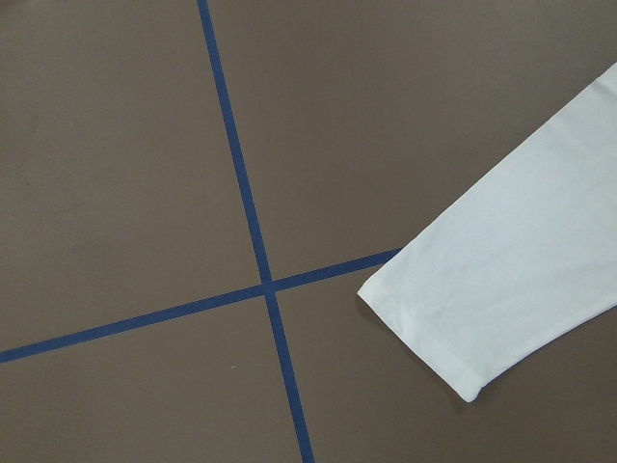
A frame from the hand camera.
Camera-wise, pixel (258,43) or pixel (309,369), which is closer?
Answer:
pixel (309,369)
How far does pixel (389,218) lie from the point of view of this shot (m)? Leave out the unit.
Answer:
0.407
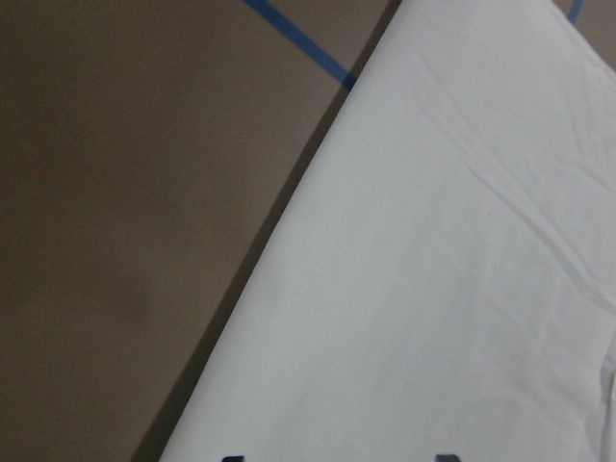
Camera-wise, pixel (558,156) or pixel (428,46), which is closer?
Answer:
pixel (428,46)
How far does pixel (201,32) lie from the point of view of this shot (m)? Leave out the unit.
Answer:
0.230
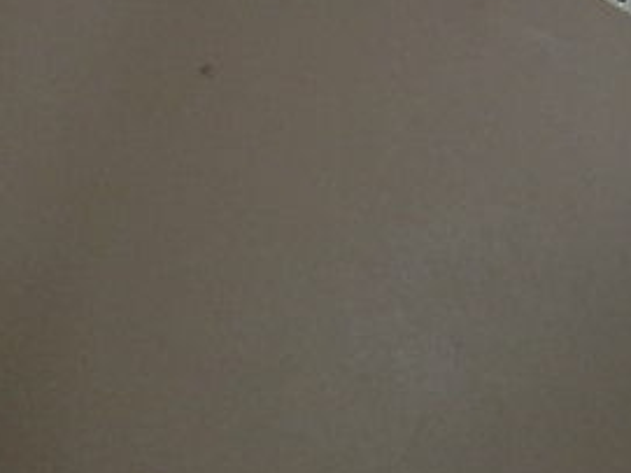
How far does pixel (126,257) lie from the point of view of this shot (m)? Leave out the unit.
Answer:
0.269
